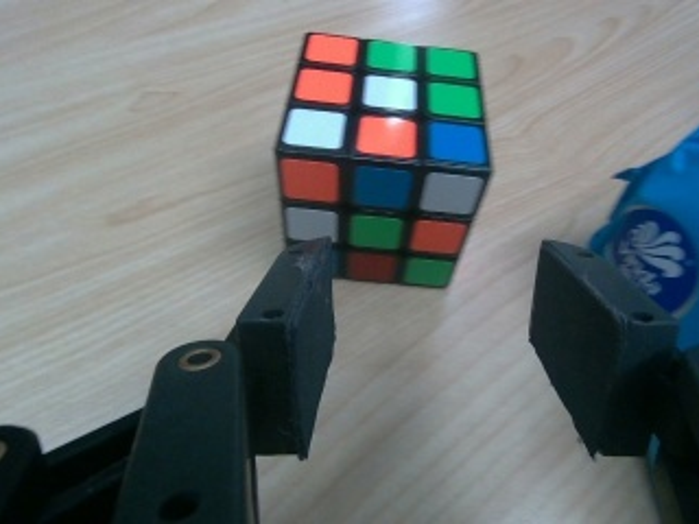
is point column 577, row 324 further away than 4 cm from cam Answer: Yes
